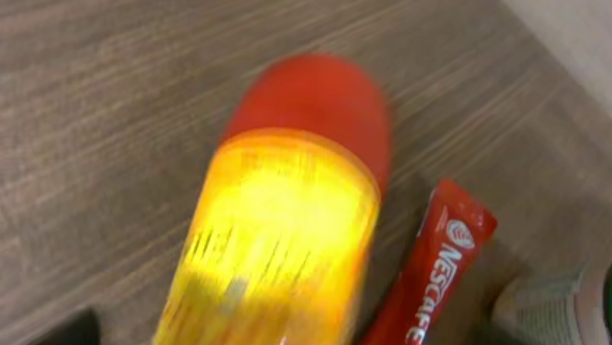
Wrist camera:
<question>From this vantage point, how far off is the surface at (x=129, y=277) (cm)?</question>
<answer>17.3 centimeters</answer>
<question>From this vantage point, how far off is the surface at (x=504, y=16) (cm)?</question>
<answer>32.7 centimeters</answer>
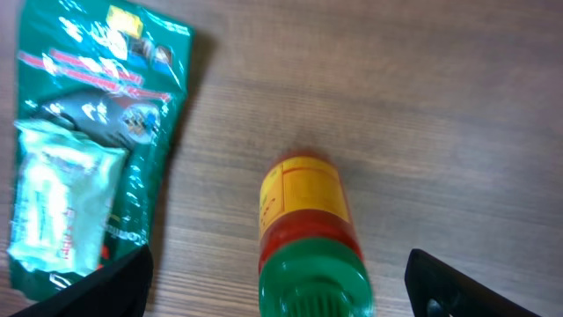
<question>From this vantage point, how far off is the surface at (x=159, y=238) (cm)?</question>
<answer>26.6 centimeters</answer>
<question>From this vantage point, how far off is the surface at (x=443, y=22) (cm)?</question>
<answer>21.7 centimeters</answer>
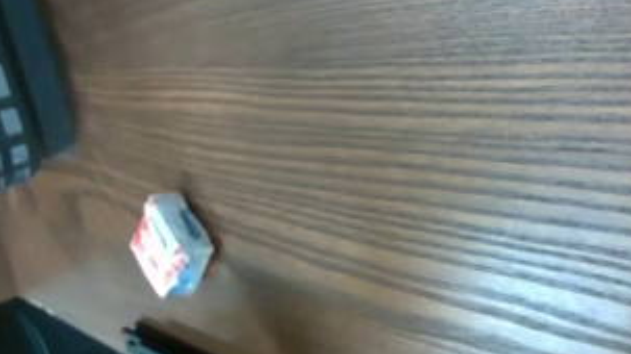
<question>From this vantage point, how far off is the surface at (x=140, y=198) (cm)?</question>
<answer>57.1 centimeters</answer>
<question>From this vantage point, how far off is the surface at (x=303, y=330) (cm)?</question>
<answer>44.2 centimeters</answer>
